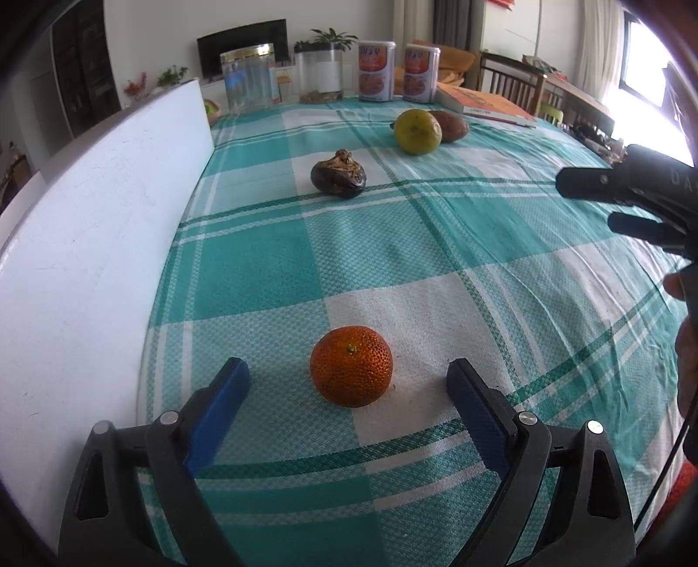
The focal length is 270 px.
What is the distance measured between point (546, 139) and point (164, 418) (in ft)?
2.058

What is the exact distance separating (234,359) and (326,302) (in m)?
0.055

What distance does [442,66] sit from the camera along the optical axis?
149.5 centimetres

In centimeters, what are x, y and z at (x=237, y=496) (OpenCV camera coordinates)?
(-4.4, 8.5, 7.9)

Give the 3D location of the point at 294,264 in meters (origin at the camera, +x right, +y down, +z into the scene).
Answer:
(-0.030, -0.014, 0.154)

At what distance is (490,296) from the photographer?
13.7 cm

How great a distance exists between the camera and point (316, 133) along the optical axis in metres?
0.282

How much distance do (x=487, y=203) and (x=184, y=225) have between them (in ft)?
0.812

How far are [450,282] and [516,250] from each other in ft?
0.222

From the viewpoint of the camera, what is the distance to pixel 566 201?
0.213 meters

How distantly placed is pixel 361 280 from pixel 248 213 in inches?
4.12

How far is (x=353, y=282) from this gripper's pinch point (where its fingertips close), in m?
0.041

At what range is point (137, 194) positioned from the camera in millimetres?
123

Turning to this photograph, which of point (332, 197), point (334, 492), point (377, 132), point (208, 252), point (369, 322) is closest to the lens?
point (334, 492)

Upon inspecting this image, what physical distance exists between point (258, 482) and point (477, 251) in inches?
6.89

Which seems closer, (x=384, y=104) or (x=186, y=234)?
(x=186, y=234)

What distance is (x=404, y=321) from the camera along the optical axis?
0.130 m

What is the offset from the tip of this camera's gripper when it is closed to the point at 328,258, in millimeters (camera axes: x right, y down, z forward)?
(-10, -52, 25)

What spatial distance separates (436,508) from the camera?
0.246ft

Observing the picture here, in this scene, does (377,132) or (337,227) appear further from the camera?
(377,132)

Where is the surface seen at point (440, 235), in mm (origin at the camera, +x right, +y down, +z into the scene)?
(62, -35, 168)

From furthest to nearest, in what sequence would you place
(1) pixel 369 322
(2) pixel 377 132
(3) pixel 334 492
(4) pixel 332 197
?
(2) pixel 377 132 → (4) pixel 332 197 → (1) pixel 369 322 → (3) pixel 334 492

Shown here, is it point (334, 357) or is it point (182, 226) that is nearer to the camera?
point (334, 357)

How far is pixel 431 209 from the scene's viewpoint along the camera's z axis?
0.183 metres

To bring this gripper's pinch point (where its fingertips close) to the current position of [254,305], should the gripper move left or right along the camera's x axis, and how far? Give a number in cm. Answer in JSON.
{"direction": "left", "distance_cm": 4.8}

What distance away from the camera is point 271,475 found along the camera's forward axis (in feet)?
0.284

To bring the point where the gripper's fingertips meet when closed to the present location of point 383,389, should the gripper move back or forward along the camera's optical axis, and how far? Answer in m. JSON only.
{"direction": "back", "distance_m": 0.034}
